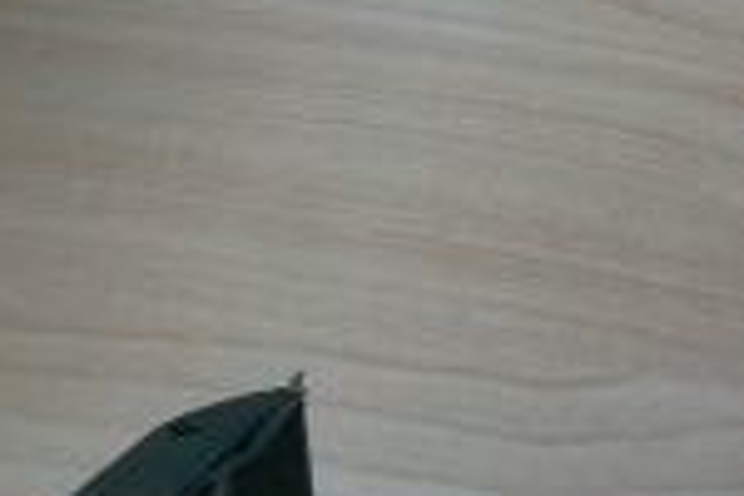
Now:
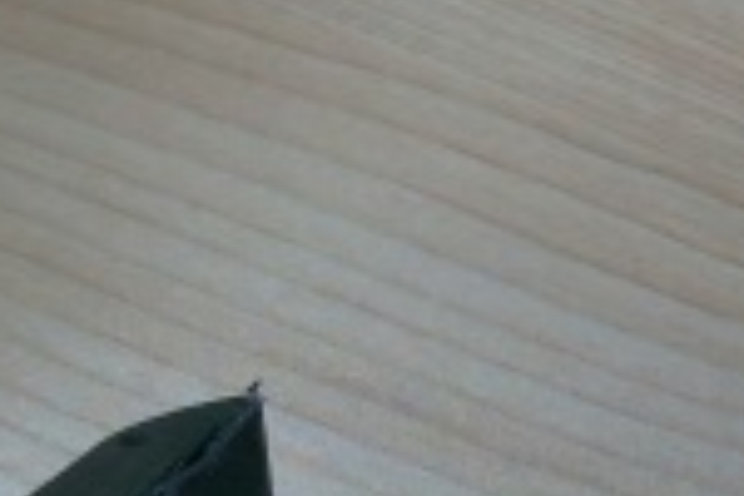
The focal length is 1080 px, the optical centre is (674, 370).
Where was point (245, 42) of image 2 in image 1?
[72, 341]
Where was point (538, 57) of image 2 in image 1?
[333, 288]
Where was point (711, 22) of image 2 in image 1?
[487, 214]
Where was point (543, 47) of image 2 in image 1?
[337, 278]
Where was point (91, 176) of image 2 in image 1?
out of view
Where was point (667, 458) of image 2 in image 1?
out of view
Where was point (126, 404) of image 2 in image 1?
out of view
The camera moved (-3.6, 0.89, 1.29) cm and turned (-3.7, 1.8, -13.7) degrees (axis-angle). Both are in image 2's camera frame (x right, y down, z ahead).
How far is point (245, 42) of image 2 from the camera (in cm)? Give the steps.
Same point in image 1: (72, 341)
Lens distortion: small
Corrected for the turn = (72, 341) rotated by (3.7, -1.8, 13.7) degrees = (55, 121)
Parallax in x = 55 - 245 = -190 px
Pixels from centre = 55 - 674 = -619 px
Depth = (focal length · move right - pixels from centre · move ahead) / parallax = (1080 · (-3.6) - (-619) · 1.29) / (-190) = (-3888 - (-798.51)) / (-190) = -3089.49 / (-190) = 16.3 cm
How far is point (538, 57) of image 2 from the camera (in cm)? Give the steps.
Same point in image 1: (333, 288)
Lens distortion: small
Corrected for the turn = (333, 288) rotated by (3.7, -1.8, 13.7) degrees = (330, 132)
Parallax in x = 330 - 538 = -208 px
Pixels from centre = 330 - 674 = -344 px
Depth = (focal length · move right - pixels from centre · move ahead) / parallax = (1080 · (-3.6) - (-344) · 1.29) / (-208) = (-3888 - (-443.76)) / (-208) = -3444.24 / (-208) = 16.6 cm
